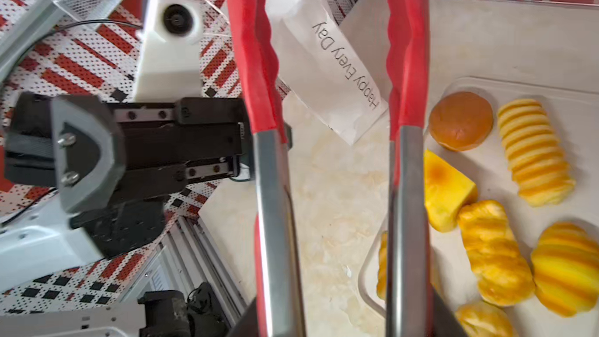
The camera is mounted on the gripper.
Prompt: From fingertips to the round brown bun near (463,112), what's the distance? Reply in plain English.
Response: Close to 410 millimeters.

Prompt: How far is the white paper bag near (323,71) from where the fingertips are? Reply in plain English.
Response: Looks like 398 millimeters.

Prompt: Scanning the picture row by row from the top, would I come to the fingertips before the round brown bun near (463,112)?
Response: No.

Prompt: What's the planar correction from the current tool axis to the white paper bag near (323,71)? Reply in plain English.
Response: In the end effector's frame, pointing the fingers straight at the white paper bag near (323,71) calls for a shift of 33 millimeters to the left and 35 millimeters down.

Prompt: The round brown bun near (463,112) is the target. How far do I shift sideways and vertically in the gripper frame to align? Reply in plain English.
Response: Shift 182 millimeters to the right and 85 millimeters down.

